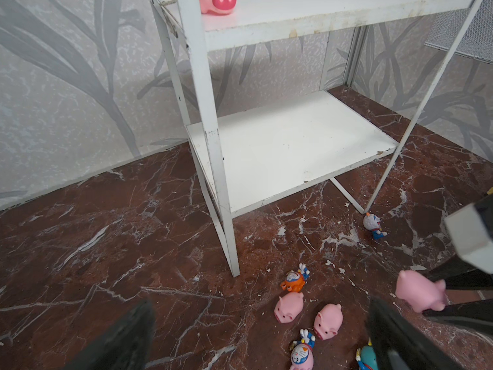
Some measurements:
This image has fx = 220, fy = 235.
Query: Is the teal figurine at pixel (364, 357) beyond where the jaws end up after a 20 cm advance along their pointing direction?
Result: Nope.
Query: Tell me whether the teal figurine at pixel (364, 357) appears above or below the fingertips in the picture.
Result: The teal figurine at pixel (364, 357) appears below the fingertips in the picture.
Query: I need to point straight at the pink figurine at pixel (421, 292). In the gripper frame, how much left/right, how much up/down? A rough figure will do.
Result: The in-plane displacement from the gripper axis to the pink figurine at pixel (421, 292) amounts to 15 cm to the right and 9 cm down.
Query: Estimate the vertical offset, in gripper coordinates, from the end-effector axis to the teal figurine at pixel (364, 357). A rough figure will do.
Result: The up/down move of the end effector in its own frame that lines it up with the teal figurine at pixel (364, 357) is 23 cm down.
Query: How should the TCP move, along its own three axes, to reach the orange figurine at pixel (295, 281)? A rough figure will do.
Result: The hand-frame displacement from the fingertips to the orange figurine at pixel (295, 281) is 6 cm to the right, 19 cm down and 18 cm forward.
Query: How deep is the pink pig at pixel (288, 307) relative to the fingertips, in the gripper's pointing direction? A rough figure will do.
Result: The pink pig at pixel (288, 307) is 15 cm ahead.
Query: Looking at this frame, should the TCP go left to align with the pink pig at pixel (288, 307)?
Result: Nope.
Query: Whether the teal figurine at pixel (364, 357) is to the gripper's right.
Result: Yep.
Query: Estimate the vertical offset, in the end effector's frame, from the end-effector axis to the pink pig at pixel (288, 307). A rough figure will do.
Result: The gripper's vertical error to the pink pig at pixel (288, 307), expressed in its own frame, is 20 cm down.
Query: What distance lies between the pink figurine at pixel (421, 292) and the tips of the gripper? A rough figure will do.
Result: approx 20 cm
